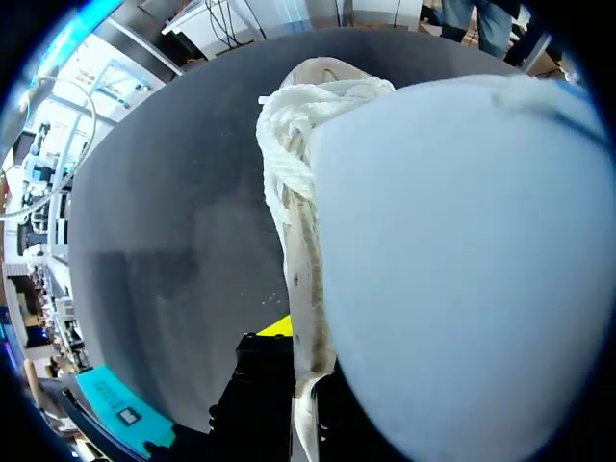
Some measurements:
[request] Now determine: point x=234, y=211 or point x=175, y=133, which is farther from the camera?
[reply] Point x=175, y=133
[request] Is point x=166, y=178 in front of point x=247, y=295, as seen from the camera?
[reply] No
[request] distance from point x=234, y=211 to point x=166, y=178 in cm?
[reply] ~12.0 cm
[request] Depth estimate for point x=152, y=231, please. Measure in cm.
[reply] ~20.3 cm
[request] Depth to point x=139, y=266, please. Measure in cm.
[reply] ~20.9 cm
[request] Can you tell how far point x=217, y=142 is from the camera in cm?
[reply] ~18.6 cm
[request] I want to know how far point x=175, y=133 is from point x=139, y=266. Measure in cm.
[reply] ~18.6 cm
